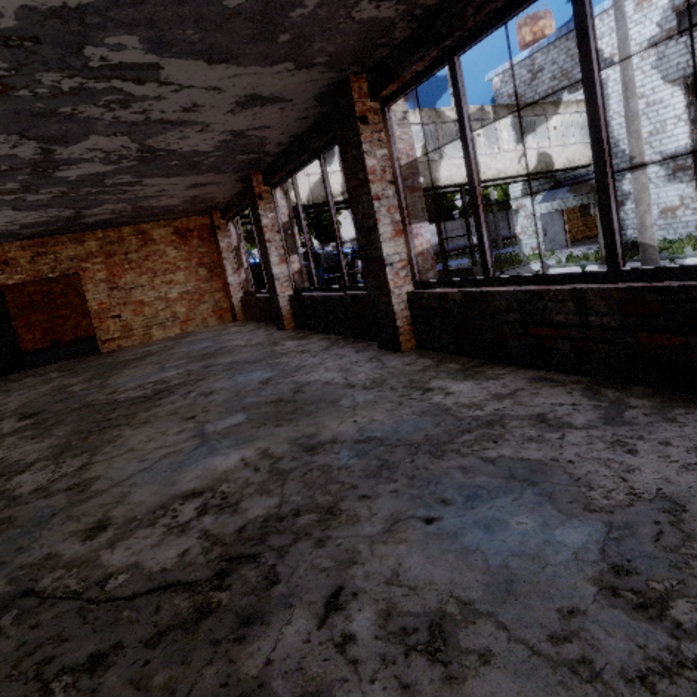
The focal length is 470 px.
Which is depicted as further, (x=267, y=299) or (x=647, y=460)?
(x=267, y=299)

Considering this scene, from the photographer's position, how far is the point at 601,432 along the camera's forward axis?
2.72 m

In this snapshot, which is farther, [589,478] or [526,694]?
[589,478]

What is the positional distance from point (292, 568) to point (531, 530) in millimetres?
1032

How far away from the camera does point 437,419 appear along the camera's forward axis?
11.2 feet

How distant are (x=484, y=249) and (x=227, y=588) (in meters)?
3.48

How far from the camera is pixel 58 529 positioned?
3.00m

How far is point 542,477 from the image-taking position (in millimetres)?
2405

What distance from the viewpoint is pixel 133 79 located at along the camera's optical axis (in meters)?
4.16

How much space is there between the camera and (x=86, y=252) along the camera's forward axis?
12.5 meters

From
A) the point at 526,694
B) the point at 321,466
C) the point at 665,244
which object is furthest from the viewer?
the point at 665,244

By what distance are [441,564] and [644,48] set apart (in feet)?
84.4

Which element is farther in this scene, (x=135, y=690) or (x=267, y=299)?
(x=267, y=299)

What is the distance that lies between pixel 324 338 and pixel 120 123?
4155mm

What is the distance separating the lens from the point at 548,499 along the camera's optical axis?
2.22m

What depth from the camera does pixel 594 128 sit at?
10.1 feet

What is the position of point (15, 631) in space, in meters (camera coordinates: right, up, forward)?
(-1.40, -1.18, 2.13)

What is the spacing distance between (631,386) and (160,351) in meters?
9.50

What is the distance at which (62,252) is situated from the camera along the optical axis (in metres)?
12.3

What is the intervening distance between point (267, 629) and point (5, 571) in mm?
1723

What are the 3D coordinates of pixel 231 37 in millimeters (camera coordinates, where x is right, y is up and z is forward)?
(-964, 2575, 3742)

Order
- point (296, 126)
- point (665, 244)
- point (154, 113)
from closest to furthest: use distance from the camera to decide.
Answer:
point (154, 113)
point (296, 126)
point (665, 244)

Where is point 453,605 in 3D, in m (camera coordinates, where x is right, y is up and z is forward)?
(0.37, -0.90, 1.73)
